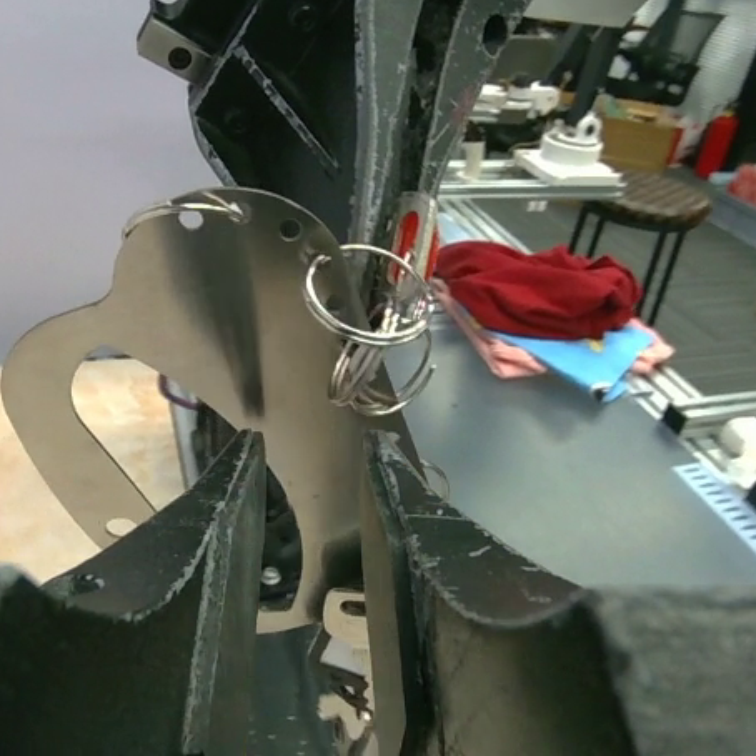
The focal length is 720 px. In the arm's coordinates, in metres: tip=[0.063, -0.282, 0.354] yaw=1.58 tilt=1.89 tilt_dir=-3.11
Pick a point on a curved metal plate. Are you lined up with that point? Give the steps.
Curved metal plate: pixel (203, 313)
Where the gripper would land if lowered vertically: (311, 455)
Offset right in the picture ≈ -0.023 m
Offset up in the picture ≈ 0.007 m
Picture right, in the arm's axes = (cos(yaw), sin(yaw)) = (cos(1.58), sin(1.58)) = (-0.009, 1.000)
Picture up, in the arm's axes = (-sin(yaw), cos(yaw)) = (-1.000, -0.009)
Move = offset right * picture right + offset up * picture up = -0.023 * (-0.009, 1.000) + 0.007 * (-1.000, -0.009) = (-0.007, -0.023) m
Target = tip + move = (0.063, -0.282) + (-0.007, -0.023) = (0.056, -0.305) m
Length of the move = sqrt((-0.007)^2 + (-0.023)^2) = 0.024 m
Lined up (within 0.02 m)? 0.024 >= 0.02, so no
